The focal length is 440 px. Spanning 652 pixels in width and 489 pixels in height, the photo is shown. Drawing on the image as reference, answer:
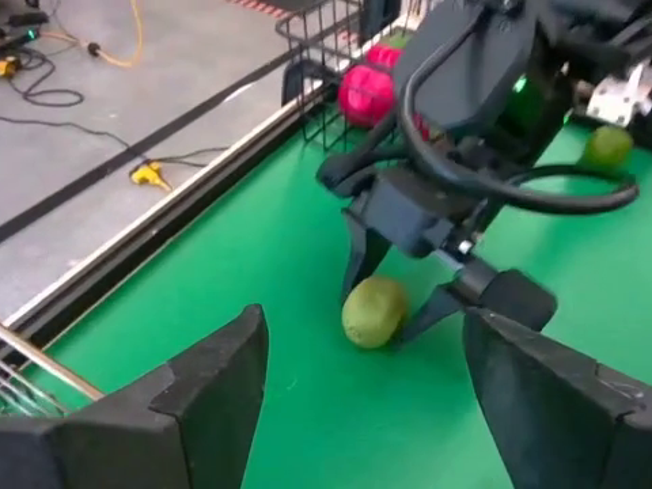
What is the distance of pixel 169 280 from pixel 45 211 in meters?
1.718

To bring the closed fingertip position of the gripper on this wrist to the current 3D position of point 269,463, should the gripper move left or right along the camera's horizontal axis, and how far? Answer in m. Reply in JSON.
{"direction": "left", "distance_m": 0.046}

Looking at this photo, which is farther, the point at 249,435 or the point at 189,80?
the point at 189,80

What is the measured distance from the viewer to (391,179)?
25.2 cm

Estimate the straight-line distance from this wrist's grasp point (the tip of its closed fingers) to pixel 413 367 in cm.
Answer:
23.3

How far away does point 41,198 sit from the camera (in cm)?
177.6

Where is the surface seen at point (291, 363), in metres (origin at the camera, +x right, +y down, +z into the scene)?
(-0.025, 0.087, 0.321)

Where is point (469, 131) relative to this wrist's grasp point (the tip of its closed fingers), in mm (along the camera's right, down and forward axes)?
(61, -77, 112)

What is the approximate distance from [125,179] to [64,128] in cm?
51.0

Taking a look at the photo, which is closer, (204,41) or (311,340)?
(311,340)

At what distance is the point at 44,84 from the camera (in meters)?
2.311

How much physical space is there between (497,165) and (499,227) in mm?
183

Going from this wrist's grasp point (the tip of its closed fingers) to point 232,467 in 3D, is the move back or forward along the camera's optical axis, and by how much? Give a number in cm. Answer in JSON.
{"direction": "back", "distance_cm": 3.0}

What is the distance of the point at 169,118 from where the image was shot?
220.3 cm

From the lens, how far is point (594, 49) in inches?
9.24

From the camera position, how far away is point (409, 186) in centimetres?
25.2

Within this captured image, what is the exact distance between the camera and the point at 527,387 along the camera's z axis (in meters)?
0.077

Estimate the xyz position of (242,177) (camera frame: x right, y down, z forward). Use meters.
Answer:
(-0.087, -0.070, 0.460)

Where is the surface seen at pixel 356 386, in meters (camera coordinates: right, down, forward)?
(0.022, 0.101, 0.312)

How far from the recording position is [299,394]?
306 mm

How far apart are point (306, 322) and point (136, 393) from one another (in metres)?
0.283

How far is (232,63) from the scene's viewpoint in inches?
103.05

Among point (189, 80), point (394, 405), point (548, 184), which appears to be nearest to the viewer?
point (394, 405)

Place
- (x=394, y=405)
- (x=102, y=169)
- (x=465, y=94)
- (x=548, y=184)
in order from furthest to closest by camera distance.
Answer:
(x=102, y=169)
(x=548, y=184)
(x=394, y=405)
(x=465, y=94)

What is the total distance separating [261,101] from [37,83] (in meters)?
1.180

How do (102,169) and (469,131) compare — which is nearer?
(469,131)

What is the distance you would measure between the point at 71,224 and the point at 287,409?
172.2 cm
